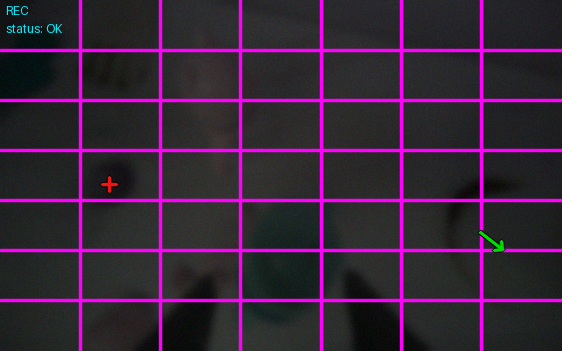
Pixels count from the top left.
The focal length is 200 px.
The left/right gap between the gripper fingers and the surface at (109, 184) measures 26.7cm left.
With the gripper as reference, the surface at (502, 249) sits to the right.
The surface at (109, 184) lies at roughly 31.1cm from the camera.
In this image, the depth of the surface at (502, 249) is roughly 20.6cm.
